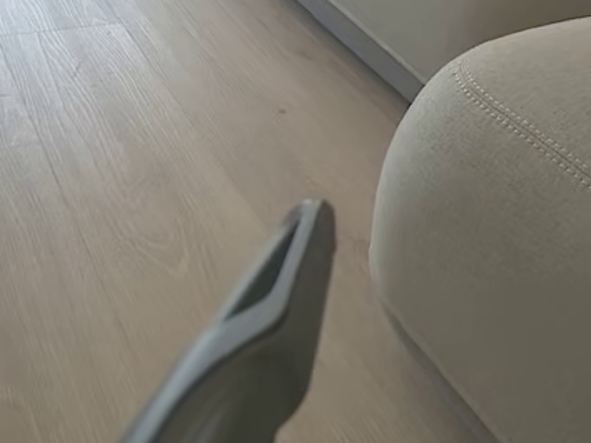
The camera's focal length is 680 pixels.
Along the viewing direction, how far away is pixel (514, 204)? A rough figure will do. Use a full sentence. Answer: The distance from the camera to pixel (514, 204) is 0.44 m.
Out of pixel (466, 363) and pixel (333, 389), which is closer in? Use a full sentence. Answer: Between pixel (466, 363) and pixel (333, 389), the one more in the foreground is pixel (466, 363).
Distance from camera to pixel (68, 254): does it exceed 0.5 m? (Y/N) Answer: Y
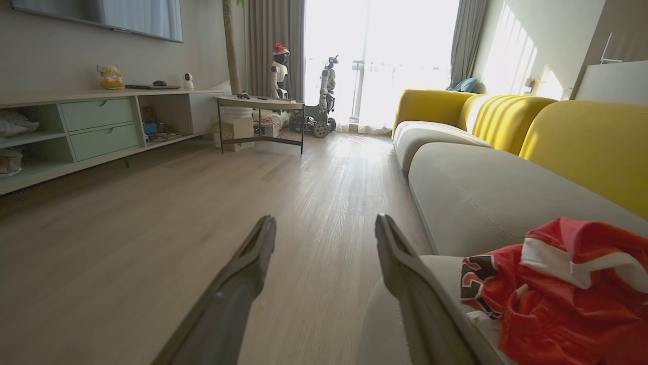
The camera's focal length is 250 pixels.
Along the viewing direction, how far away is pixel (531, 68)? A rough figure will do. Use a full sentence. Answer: The distance from the camera to pixel (531, 68) is 2.07 m.
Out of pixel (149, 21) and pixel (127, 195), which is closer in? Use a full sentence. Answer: Between pixel (149, 21) and pixel (127, 195), the one more in the foreground is pixel (127, 195).
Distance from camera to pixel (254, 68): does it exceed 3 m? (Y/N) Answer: Y
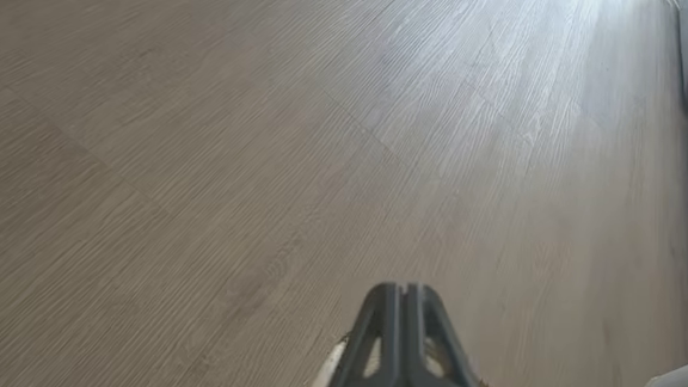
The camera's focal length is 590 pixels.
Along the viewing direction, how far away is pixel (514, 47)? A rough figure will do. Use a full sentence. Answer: The distance from the camera to pixel (514, 47) is 1.27 m.
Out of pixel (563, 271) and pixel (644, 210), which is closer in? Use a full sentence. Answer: Between pixel (563, 271) and pixel (644, 210), the one more in the foreground is pixel (563, 271).
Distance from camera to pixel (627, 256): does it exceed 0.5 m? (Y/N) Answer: Y
